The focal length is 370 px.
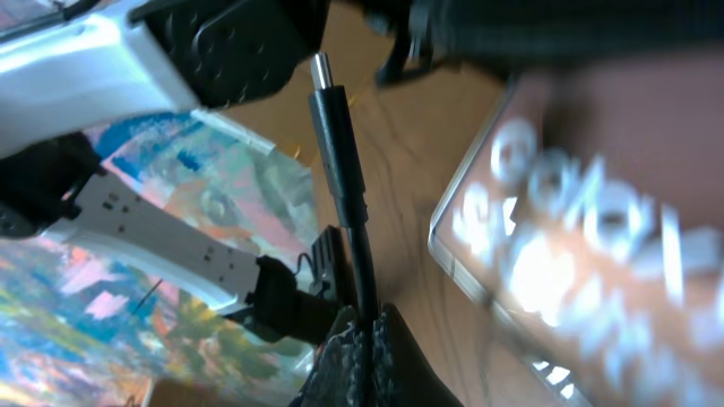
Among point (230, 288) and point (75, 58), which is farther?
point (230, 288)

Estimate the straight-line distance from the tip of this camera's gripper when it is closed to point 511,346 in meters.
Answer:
0.263

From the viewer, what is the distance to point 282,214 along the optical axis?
1089 millimetres

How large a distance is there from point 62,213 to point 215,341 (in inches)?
48.22

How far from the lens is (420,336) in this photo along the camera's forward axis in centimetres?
39.7

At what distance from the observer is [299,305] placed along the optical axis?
460 millimetres

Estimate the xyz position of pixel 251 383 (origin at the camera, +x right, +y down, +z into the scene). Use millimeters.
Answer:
(-447, 762, 1523)

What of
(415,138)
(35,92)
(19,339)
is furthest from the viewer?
(19,339)

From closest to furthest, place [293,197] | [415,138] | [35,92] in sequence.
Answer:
1. [35,92]
2. [415,138]
3. [293,197]

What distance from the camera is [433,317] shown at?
1.285ft

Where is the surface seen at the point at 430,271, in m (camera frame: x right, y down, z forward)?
(0.083, 0.082, 0.427)

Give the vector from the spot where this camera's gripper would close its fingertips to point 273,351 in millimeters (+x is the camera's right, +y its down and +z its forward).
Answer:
(-335, 553, 1341)

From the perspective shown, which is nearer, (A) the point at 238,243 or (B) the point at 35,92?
(B) the point at 35,92

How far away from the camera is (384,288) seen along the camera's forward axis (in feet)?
1.590

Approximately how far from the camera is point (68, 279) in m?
1.103

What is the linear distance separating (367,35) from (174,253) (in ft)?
2.211

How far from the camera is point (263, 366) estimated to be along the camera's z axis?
147.6cm

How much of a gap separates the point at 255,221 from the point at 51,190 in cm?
81.1

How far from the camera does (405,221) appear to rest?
51.4 cm

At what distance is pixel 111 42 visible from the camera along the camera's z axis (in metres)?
0.179

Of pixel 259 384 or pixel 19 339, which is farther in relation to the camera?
pixel 259 384

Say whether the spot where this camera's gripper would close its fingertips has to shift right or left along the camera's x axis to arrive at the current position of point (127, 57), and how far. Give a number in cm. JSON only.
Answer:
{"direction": "left", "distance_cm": 11.6}

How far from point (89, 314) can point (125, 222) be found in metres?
1.154

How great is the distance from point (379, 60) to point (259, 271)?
62.9 centimetres

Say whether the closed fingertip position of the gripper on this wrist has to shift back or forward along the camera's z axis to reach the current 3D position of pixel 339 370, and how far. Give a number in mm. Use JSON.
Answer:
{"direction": "back", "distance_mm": 30}

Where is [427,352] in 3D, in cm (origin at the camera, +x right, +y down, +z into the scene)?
(7.1, 15.6, 37.8)

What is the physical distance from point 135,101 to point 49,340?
58.07 inches
